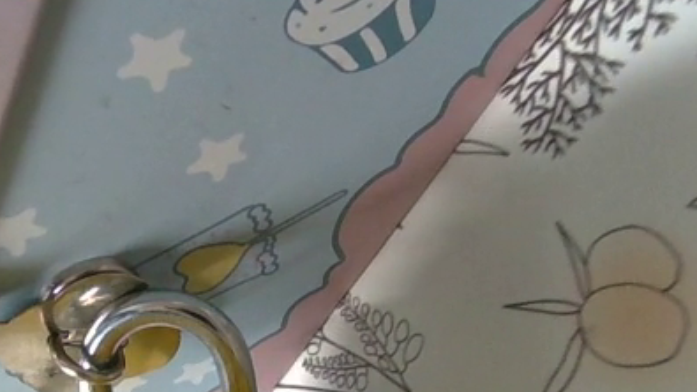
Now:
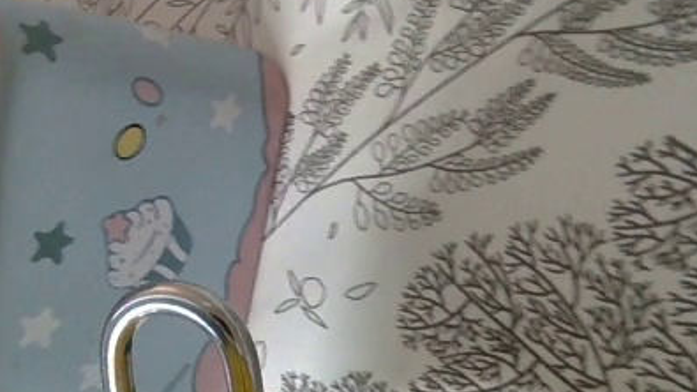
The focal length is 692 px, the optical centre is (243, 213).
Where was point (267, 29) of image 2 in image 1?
out of view
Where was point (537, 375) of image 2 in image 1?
out of view
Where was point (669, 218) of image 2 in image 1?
out of view
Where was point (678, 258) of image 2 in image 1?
out of view
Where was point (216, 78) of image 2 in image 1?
out of view
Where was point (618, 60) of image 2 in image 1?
out of view
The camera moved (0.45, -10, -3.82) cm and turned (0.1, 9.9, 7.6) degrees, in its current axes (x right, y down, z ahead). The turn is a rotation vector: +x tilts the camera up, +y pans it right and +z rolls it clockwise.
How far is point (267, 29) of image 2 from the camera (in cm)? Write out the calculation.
Same point in image 1: out of view, so can't triangulate
Depth by eye ≈ 13.7 cm
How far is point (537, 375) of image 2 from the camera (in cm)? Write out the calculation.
Same point in image 1: out of view, so can't triangulate
Depth by eye ≈ 9.9 cm
